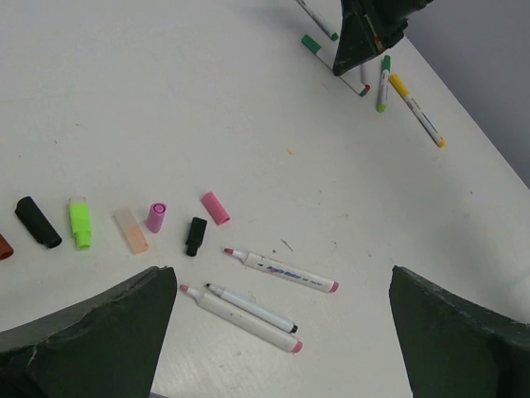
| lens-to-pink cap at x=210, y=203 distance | 13.4 inches |
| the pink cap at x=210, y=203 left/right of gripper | Left |
